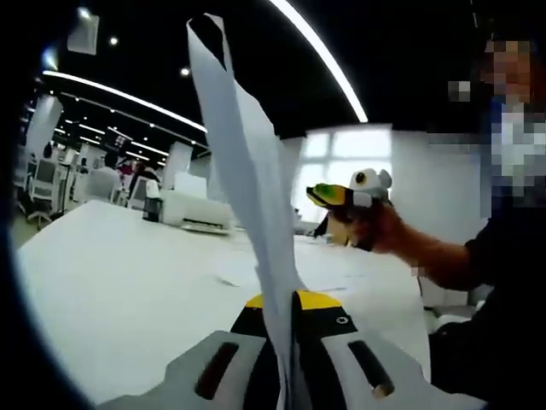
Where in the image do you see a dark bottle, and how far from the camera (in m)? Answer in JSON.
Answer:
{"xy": [152, 207], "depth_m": 0.602}

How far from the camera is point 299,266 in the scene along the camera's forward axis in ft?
1.80

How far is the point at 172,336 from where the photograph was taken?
0.365 feet

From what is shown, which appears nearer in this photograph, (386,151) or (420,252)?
(420,252)

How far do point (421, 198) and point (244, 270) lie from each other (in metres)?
2.52

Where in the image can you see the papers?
(247, 188)

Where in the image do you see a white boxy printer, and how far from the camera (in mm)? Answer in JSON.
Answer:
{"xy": [194, 209], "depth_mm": 740}

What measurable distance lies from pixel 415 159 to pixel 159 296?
9.684 feet

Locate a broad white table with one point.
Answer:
(111, 282)

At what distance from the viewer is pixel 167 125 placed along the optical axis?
3820mm

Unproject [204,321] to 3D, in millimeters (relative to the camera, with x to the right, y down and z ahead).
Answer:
(-97, 133, 159)

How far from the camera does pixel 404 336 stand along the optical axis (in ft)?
0.54

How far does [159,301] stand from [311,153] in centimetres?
332.2

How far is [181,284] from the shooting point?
22.6cm

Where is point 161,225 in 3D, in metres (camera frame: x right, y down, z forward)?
(-0.531, 0.080, 0.614)

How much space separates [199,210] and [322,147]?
2.80 metres

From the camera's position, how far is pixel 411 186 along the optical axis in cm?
210.7

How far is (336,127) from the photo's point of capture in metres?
3.05

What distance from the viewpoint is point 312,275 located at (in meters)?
0.47

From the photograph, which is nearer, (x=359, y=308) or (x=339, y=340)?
(x=339, y=340)

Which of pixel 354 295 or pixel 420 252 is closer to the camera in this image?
pixel 420 252
